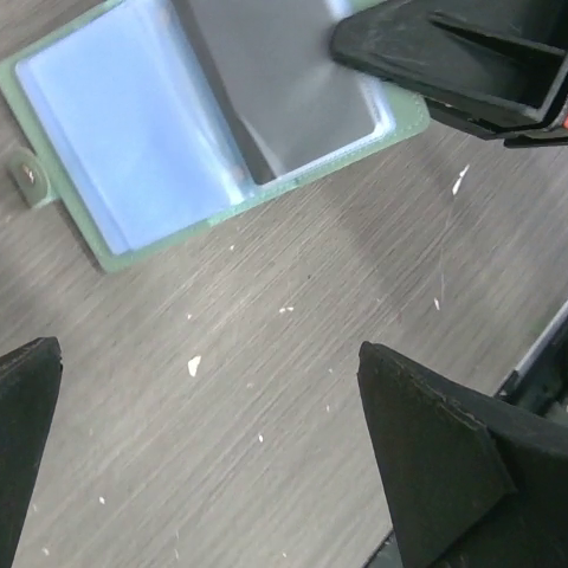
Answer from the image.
- end effector to the green outer cover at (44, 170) axial: 11.2 cm
- the green outer cover horizontal offset from tool tip: Left 7.7 cm
